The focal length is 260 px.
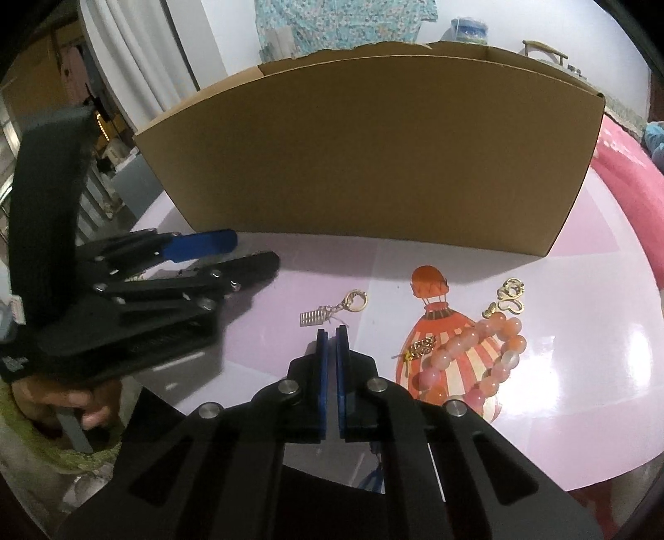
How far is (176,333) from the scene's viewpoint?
86mm

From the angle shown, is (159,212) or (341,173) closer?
(341,173)

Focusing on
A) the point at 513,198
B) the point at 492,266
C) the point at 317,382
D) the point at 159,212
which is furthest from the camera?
the point at 159,212

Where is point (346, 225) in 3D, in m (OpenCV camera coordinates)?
(0.012, -0.033, 0.167)

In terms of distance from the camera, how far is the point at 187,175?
0.160 meters

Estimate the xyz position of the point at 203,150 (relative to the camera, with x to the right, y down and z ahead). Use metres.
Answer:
(-0.081, -0.080, 0.137)

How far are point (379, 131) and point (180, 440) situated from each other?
0.140m

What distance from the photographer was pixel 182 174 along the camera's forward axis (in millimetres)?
161

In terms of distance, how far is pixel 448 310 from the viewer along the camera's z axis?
0.127 metres

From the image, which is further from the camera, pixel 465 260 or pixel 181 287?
pixel 465 260

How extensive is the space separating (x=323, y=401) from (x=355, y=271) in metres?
0.092

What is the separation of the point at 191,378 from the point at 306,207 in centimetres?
13.3

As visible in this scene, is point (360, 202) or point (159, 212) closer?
point (360, 202)

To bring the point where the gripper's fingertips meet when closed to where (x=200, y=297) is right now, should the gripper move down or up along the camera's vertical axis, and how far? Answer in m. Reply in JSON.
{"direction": "up", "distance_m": 0.027}

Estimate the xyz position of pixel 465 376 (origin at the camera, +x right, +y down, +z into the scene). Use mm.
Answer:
(65, 49, 103)

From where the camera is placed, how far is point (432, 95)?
80 millimetres

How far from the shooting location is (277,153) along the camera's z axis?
0.424 ft

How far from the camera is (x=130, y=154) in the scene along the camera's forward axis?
1.031m

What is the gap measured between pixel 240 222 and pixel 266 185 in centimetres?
5.5

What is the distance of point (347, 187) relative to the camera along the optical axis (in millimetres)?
138

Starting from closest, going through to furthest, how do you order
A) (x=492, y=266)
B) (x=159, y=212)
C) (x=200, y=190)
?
(x=492, y=266)
(x=200, y=190)
(x=159, y=212)

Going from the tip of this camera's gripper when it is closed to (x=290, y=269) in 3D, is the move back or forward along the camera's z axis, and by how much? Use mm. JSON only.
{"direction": "forward", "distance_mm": 39}

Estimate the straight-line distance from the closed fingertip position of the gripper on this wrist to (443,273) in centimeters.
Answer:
7.7

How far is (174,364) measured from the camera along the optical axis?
0.142m

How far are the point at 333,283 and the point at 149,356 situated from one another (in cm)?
10.9

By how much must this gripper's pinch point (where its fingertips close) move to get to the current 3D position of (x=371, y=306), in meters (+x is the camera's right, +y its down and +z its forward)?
(0.022, -0.019, 0.010)

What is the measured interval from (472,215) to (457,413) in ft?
0.356
